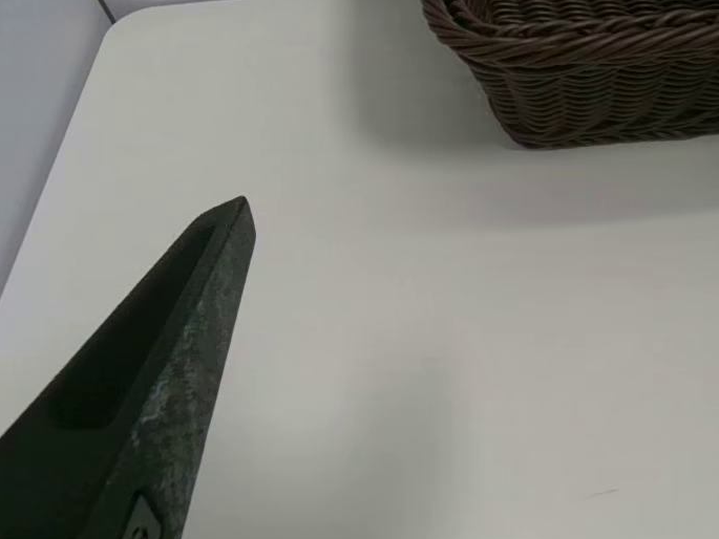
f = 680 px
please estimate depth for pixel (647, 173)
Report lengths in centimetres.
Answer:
32.3
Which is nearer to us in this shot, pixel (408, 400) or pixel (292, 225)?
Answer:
pixel (408, 400)
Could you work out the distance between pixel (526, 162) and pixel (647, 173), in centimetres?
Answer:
6.1
